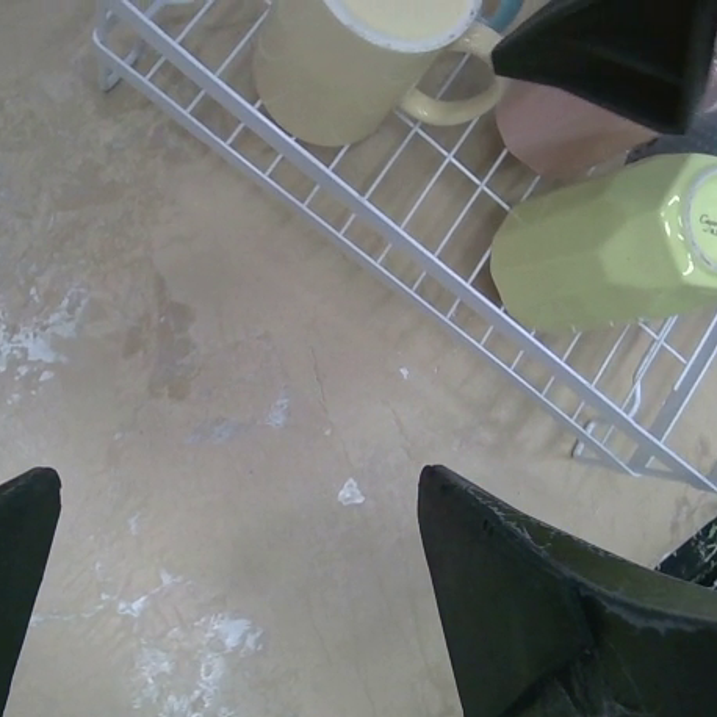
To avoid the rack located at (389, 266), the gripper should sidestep left.
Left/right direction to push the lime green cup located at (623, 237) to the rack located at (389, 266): left.
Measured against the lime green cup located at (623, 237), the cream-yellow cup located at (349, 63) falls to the left in the image.
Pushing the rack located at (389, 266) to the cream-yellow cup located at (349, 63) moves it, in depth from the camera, closer
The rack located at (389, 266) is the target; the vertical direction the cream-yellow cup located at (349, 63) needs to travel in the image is down.
